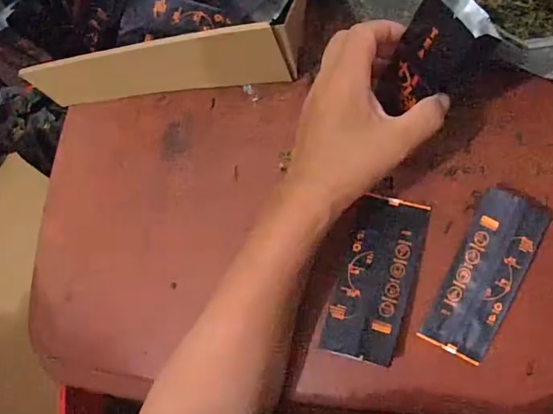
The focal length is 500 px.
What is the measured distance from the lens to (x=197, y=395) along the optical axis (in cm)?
31.8

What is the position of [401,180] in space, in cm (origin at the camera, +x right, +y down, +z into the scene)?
(10.1, -2.3, 39.5)

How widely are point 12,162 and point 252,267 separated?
586mm

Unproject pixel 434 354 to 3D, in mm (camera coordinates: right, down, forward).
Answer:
(119, 112, 350)

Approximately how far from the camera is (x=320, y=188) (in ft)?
1.038

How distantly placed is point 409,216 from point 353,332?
0.340 ft

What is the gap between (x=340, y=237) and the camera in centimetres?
39.0

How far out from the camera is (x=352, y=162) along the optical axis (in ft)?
1.021

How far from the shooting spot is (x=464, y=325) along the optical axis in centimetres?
35.0

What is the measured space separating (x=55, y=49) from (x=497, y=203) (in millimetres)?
407

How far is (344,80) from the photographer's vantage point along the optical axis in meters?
0.316

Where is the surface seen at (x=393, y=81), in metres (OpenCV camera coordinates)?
(0.083, -0.094, 0.348)

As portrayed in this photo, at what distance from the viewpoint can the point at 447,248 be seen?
37.0cm

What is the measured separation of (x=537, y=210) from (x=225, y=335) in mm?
252

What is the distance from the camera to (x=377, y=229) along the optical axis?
385 mm

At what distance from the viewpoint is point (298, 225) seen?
1.055 feet
